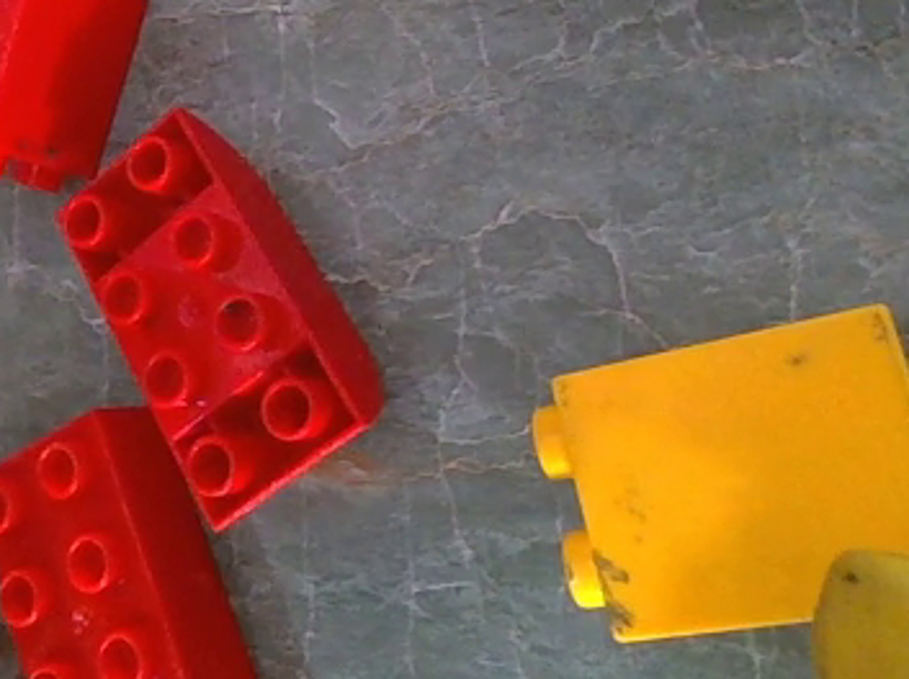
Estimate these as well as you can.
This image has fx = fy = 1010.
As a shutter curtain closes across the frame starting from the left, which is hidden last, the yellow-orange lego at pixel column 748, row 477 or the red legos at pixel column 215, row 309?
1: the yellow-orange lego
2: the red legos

1: the yellow-orange lego

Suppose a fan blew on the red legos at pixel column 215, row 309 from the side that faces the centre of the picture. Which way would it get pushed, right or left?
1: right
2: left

2: left

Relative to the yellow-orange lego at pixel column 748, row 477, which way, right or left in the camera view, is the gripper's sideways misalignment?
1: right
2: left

2: left

